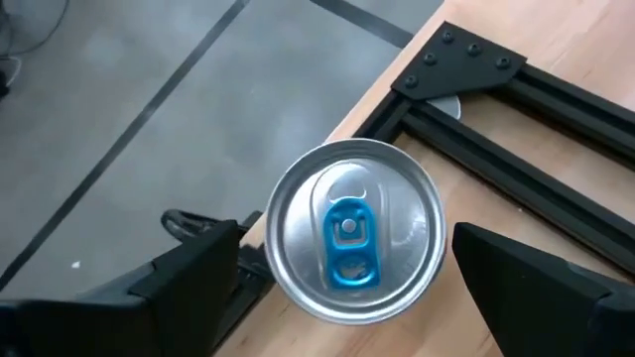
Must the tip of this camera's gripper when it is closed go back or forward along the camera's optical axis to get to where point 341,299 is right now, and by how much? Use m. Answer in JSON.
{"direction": "back", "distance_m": 0.020}

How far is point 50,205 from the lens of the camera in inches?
62.36

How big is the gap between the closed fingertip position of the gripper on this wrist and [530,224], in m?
0.144

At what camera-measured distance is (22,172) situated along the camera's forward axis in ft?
5.650

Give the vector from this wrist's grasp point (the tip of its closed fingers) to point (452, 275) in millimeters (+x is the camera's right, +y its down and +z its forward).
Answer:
(70, 42, 91)

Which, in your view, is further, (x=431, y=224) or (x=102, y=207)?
(x=102, y=207)

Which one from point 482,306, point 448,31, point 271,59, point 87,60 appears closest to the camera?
point 482,306

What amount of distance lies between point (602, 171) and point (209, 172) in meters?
1.322

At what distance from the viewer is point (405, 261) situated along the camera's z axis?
91 millimetres

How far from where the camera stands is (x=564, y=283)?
65 mm

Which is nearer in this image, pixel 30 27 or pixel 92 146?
pixel 92 146

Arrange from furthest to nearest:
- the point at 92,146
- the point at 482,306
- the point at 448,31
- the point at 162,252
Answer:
the point at 92,146, the point at 162,252, the point at 448,31, the point at 482,306

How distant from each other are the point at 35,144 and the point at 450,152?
2291mm

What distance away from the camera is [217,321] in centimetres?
8.9

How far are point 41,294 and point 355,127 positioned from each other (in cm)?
186.0

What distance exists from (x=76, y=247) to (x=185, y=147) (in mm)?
685

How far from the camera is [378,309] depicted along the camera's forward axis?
88 mm

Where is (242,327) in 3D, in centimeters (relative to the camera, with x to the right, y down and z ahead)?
(-5.9, 10.8, 23.0)

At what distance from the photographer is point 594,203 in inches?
6.88

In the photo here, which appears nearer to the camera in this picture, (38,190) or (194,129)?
(194,129)

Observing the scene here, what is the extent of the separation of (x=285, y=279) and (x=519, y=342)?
61mm

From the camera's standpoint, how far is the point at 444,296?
0.650 feet

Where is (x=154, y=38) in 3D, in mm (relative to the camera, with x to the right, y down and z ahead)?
(-911, -753, 1711)

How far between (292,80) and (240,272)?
1234 mm

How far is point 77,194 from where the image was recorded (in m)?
1.547

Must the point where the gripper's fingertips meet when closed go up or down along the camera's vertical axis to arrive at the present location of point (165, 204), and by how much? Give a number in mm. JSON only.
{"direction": "down", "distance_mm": 95}

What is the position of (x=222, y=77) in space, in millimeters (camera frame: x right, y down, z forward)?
(-466, -463, 1476)
